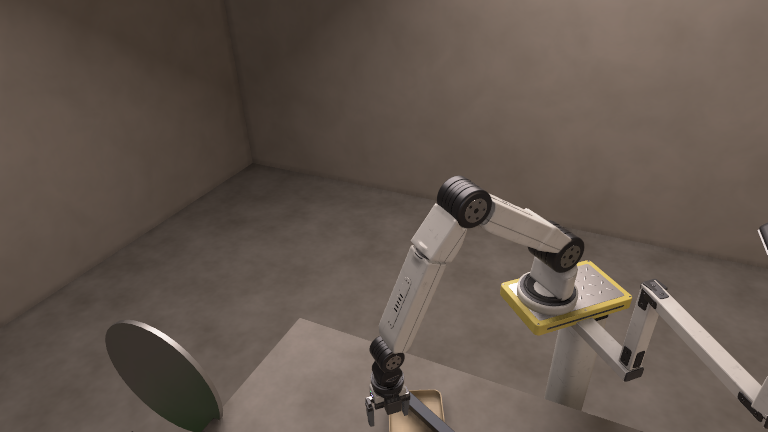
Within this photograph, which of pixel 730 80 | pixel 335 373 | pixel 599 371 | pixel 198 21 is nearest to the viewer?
pixel 335 373

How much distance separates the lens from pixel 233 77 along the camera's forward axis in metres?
3.79

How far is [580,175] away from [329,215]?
1.62 m

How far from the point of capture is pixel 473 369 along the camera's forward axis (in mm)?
2306

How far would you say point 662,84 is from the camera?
8.661 ft

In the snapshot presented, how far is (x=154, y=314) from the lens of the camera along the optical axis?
2.67 meters

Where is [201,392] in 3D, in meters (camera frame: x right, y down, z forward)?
(-0.428, 0.414, 1.196)

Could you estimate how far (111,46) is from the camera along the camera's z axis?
9.346 feet

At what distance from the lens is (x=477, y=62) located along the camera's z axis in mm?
2996

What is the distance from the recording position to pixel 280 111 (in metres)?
3.81

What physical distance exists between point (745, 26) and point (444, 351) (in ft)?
6.79

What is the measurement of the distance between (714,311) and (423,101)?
6.543ft

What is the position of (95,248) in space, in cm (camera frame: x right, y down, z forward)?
(-171.1, 19.3, 302.1)

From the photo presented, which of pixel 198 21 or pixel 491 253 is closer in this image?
pixel 491 253

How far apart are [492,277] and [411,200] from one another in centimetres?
97.2

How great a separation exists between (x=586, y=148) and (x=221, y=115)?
2.53 m

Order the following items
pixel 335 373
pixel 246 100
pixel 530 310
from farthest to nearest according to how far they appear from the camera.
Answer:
pixel 246 100 > pixel 335 373 > pixel 530 310

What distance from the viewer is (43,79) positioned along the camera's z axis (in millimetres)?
2552

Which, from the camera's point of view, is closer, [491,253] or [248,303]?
[248,303]

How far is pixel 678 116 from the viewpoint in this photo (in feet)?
8.80

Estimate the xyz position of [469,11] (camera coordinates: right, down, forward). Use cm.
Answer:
(48.2, -115.3, 287.4)

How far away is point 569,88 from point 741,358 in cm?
157.5

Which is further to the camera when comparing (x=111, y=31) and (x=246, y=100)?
(x=246, y=100)
